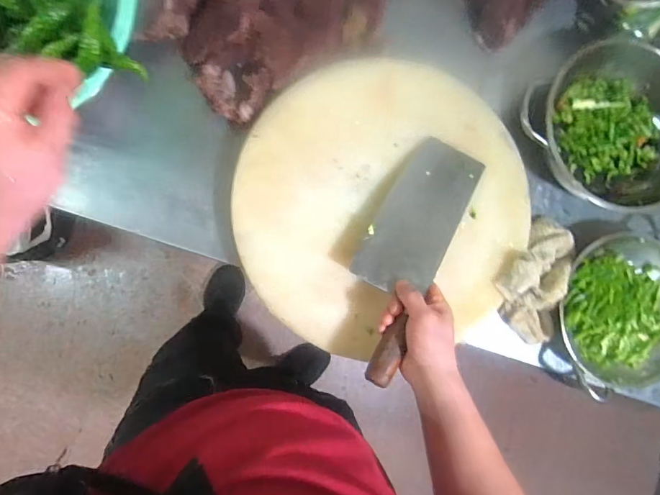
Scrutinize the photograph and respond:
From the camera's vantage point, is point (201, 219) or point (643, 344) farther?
point (643, 344)

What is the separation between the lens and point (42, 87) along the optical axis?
1.000 feet

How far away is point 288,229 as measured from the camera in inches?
22.77

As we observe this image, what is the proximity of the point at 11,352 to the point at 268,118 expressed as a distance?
123.2cm

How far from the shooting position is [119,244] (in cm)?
130.9

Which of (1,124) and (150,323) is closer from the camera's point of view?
(1,124)

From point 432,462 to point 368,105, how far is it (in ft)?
1.510

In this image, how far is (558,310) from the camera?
0.624 metres

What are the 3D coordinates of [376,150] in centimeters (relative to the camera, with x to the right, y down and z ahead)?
(6.6, -13.7, 59.6)

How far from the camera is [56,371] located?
129.0 centimetres

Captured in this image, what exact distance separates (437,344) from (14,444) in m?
1.411

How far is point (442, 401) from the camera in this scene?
0.469 m

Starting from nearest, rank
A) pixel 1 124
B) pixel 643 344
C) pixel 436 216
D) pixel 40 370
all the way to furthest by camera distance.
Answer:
pixel 1 124
pixel 436 216
pixel 643 344
pixel 40 370

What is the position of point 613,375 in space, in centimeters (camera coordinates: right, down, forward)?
(44.3, 19.9, 66.4)

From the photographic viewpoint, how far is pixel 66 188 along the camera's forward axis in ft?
1.763

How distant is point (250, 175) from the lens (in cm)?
56.2

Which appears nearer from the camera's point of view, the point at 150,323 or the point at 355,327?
the point at 355,327

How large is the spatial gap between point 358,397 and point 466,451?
0.943m

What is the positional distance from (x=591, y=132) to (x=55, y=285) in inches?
56.22

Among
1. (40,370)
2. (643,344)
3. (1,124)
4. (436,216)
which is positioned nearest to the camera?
(1,124)

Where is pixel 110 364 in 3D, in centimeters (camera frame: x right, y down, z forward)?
(-69.3, 36.9, 132.3)

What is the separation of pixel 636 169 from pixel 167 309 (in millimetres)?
1259

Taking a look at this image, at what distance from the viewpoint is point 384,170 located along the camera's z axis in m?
0.592
